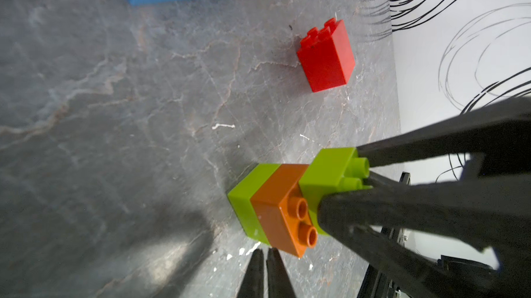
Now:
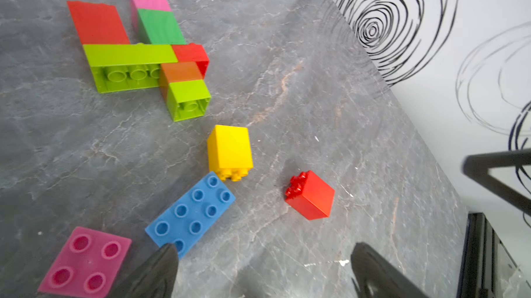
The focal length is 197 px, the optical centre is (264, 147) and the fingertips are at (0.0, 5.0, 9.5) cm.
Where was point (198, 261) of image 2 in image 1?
[178, 38]
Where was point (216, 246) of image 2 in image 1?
[208, 38]
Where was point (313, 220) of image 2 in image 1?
[318, 93]
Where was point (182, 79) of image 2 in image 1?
out of view
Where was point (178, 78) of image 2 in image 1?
out of view
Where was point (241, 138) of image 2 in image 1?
out of view
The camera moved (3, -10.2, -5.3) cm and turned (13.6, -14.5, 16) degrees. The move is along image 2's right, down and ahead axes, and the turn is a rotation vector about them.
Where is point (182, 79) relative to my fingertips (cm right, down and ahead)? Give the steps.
In image 1: out of view, so can't triangulate
Estimated depth ≈ 17.7 cm
Right of the camera ≈ -7.4 cm
Down from the camera ≈ -5.7 cm
From the fingertips = (right, down, depth) - fingertips = (-7.4, -5.7, 17.7) - (0.0, 5.0, 9.5) = (-7.4, -10.7, 8.2) cm
Between the fingers? no
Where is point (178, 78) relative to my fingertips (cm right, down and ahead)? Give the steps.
In image 1: out of view, so can't triangulate
Estimated depth ≈ 17.6 cm
Right of the camera ≈ -7.7 cm
Down from the camera ≈ -5.8 cm
From the fingertips = (right, down, depth) - fingertips = (-7.7, -5.8, 17.6) - (0.0, 5.0, 9.5) = (-7.7, -10.8, 8.1) cm
Between the fingers? no
